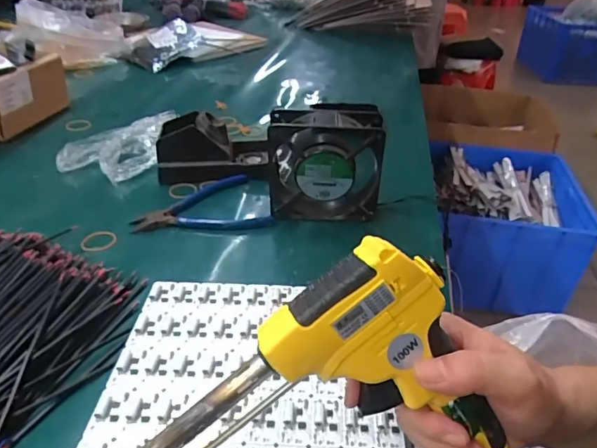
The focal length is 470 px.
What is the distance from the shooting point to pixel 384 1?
123.9 cm

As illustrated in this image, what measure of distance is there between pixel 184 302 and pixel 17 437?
0.14 m

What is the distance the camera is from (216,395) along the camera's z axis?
22.4cm

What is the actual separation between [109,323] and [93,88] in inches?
28.61

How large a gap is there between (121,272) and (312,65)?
751 millimetres

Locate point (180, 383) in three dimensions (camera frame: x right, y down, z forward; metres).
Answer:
(-0.079, 0.107, 0.320)

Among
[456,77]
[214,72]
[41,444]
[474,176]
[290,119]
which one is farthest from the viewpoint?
[456,77]

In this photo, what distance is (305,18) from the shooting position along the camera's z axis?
1.34 meters

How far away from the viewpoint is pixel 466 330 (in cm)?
25.7

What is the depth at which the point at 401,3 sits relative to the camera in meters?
1.25

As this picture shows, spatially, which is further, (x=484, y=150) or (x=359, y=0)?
(x=484, y=150)

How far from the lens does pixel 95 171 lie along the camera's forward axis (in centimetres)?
65.6

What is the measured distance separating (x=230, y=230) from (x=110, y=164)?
0.22 m

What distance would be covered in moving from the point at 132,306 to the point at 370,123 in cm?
29.5

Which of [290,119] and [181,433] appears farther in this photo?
[290,119]

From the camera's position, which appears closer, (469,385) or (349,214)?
(469,385)

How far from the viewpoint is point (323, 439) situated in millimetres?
287

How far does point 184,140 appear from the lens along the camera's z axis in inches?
22.72

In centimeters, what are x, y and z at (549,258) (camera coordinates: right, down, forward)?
(77.0, 10.5, 138.7)

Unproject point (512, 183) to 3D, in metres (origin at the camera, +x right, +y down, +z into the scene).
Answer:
(0.766, -0.146, 1.621)

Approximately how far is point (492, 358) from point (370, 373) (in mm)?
62

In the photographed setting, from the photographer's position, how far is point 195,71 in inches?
40.81

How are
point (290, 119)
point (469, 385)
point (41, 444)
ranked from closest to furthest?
point (469, 385), point (41, 444), point (290, 119)
